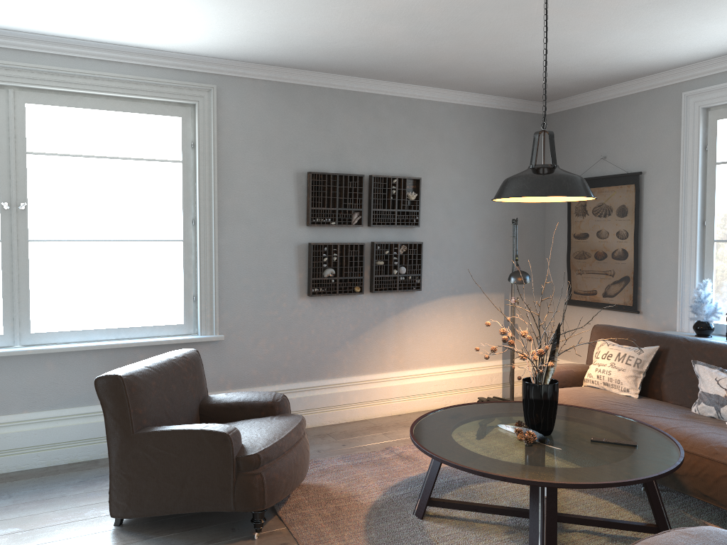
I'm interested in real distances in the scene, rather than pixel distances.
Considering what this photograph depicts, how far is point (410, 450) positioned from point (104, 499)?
6.28 feet

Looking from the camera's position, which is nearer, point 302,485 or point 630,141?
point 302,485

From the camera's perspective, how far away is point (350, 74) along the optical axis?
486 centimetres

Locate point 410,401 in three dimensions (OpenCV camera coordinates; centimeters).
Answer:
(40, 113, 533)

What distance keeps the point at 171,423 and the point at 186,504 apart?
50 cm

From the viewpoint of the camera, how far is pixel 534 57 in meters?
4.38

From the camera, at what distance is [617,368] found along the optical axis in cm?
426

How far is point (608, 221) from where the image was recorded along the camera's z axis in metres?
5.29

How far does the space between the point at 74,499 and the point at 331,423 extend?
1990 mm

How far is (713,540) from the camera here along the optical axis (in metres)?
2.15

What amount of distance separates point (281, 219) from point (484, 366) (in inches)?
91.5

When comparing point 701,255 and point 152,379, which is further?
point 701,255

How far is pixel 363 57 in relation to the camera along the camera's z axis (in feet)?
14.4

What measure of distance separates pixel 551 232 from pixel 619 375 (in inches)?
79.4

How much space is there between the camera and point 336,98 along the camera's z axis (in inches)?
195

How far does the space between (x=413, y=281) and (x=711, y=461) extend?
264 cm

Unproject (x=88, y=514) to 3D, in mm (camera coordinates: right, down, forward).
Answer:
(-1465, 1313, 3353)

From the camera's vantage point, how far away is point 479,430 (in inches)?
127

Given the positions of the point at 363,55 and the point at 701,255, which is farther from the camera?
the point at 701,255

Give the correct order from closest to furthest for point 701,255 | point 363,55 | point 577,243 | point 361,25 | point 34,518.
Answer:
point 34,518, point 361,25, point 363,55, point 701,255, point 577,243

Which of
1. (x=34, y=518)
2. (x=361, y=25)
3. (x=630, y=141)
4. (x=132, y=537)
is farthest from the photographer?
(x=630, y=141)

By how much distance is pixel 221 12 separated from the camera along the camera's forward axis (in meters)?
3.53

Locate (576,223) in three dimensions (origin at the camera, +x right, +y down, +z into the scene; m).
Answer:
(1.90, -0.40, 5.61)
